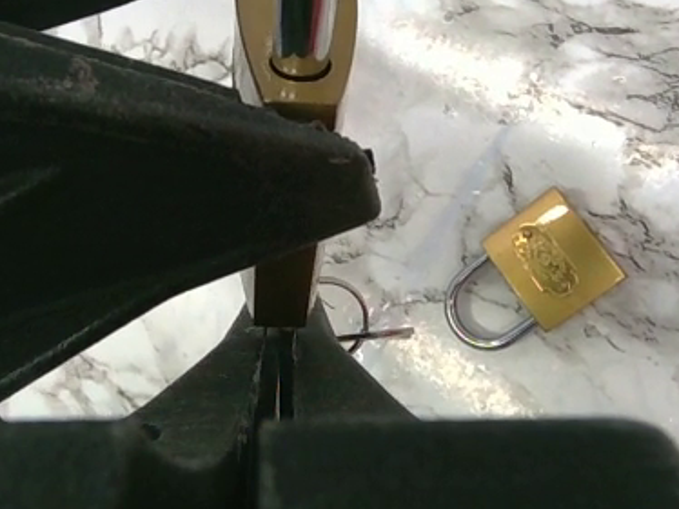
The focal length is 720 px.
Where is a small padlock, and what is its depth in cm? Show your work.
Pixel: (552, 259)
Endpoints: (457, 333), (591, 230)
Apparent span = sqrt((591 - 457)**2 + (333 - 230)**2) = 169 px
True span ~ 5.7 cm
Distance from the camera = focal length * true span / apparent span = 720 * 5.7 / 169 = 24.3 cm
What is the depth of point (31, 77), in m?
0.06
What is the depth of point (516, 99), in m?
0.25
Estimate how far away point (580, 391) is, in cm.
23.0
